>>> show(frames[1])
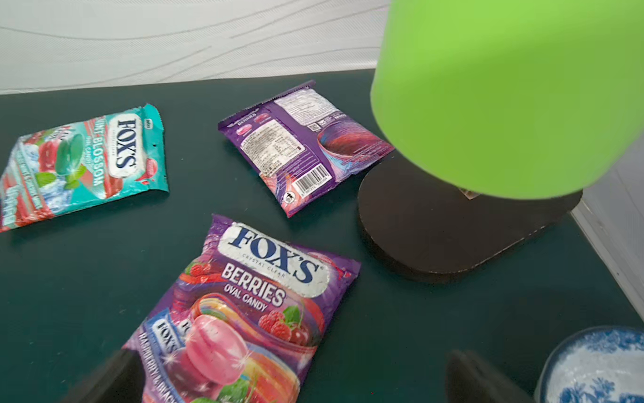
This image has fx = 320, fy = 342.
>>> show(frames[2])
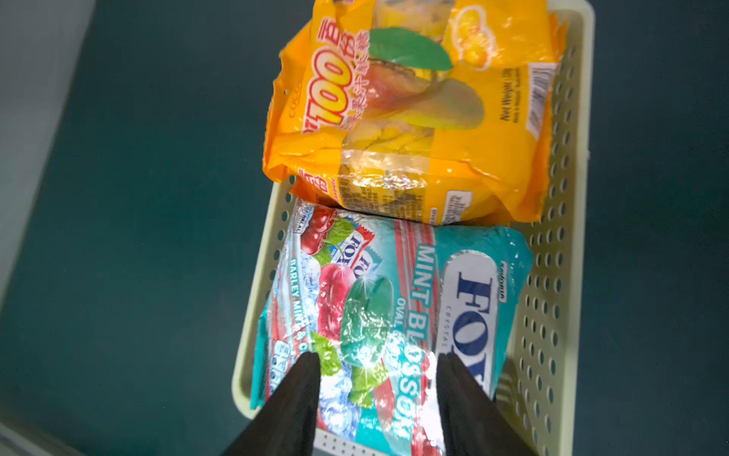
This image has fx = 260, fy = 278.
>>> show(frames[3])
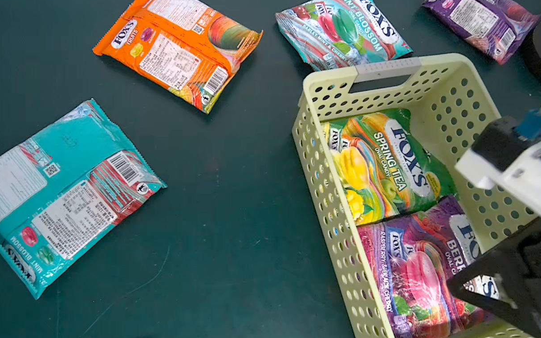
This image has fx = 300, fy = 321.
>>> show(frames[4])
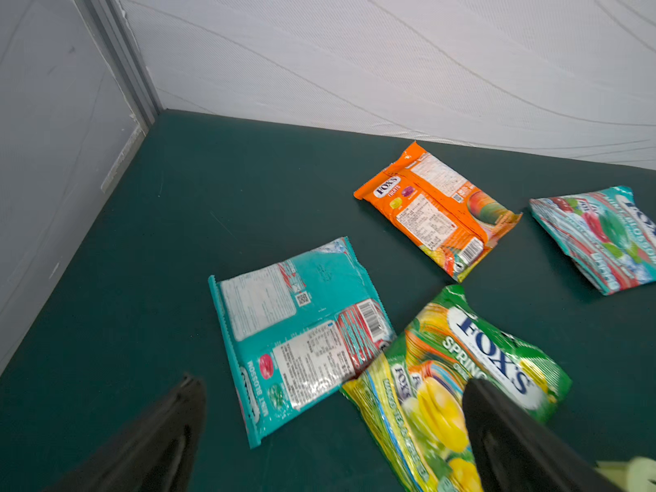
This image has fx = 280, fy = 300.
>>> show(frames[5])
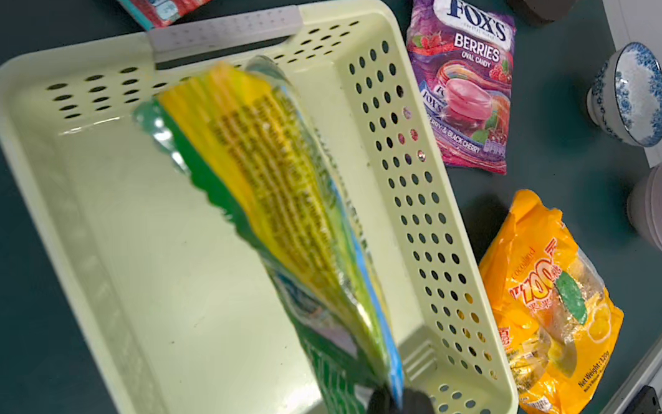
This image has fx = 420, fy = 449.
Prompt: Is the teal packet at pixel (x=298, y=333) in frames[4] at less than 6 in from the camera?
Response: no

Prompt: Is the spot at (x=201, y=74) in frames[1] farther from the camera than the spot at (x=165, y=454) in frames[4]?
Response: yes

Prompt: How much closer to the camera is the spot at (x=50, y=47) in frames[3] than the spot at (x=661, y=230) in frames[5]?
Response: 2.6 in

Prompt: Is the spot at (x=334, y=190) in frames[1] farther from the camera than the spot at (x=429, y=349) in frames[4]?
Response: yes

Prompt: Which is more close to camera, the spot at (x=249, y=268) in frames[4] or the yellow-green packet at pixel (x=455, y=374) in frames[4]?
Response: the yellow-green packet at pixel (x=455, y=374) in frames[4]

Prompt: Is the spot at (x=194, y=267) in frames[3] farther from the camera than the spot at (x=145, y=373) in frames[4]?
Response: yes

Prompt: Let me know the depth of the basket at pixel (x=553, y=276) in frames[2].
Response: 6.7 in

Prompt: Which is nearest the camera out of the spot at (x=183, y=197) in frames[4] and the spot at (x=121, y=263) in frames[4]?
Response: the spot at (x=121, y=263) in frames[4]

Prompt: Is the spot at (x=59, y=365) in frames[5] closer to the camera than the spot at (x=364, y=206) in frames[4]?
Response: yes

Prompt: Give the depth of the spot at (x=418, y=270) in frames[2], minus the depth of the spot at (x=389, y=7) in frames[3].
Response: -13.7 in

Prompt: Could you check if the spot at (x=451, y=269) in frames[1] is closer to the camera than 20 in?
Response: yes

